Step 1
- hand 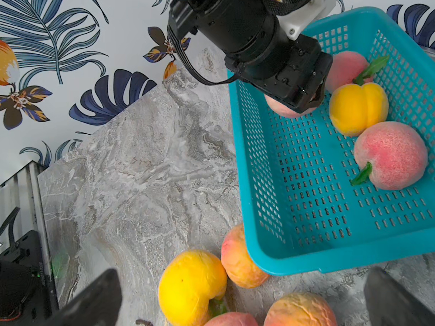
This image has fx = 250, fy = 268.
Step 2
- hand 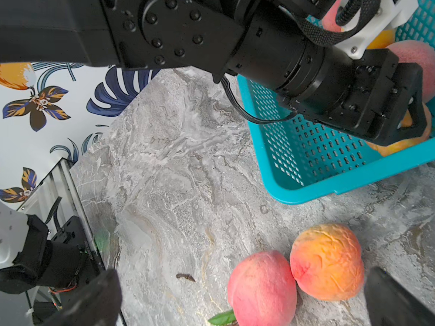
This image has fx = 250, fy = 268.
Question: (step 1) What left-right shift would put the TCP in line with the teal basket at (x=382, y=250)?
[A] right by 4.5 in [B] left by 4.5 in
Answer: A

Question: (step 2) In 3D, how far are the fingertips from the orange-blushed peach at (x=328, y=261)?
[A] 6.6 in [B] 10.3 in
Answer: A

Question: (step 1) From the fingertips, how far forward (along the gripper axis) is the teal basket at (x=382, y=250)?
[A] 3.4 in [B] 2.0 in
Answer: A

